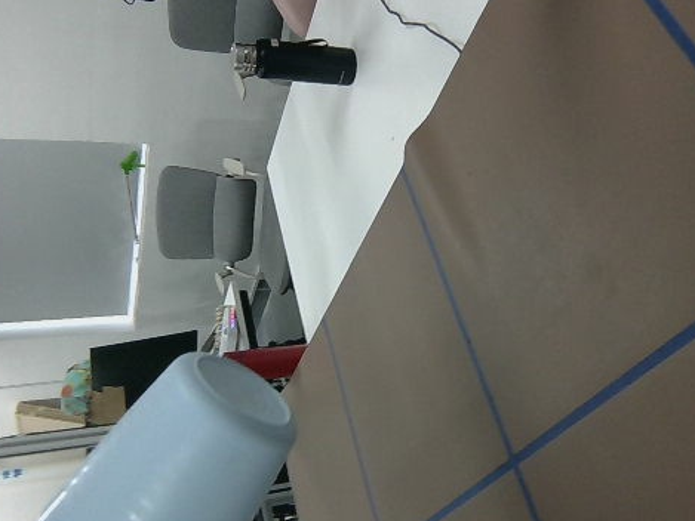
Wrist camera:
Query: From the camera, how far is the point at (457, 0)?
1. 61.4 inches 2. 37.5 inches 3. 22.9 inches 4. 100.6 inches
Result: 2.
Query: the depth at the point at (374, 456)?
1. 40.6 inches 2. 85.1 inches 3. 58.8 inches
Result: 1.
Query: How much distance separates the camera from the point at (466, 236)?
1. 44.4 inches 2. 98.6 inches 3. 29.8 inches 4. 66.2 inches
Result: 3.
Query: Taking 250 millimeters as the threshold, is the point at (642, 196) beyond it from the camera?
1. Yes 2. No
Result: 1.
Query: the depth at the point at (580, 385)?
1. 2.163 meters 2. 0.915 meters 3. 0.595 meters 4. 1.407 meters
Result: 3.
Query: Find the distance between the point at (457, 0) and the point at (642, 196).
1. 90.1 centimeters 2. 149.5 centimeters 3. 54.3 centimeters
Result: 3.
